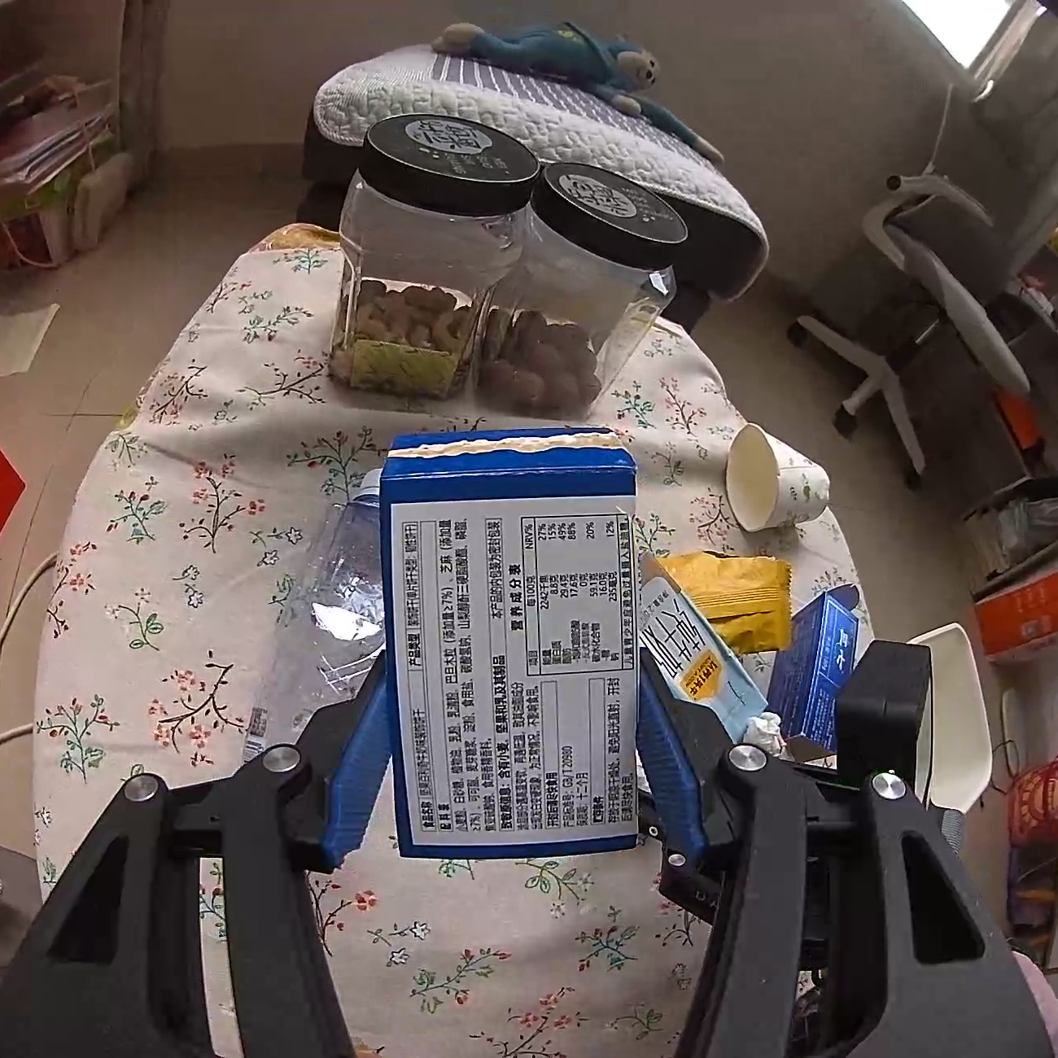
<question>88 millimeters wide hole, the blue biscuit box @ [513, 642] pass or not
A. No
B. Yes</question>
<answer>B</answer>
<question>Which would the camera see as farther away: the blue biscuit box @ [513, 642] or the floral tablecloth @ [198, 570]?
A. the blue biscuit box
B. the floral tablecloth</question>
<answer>B</answer>
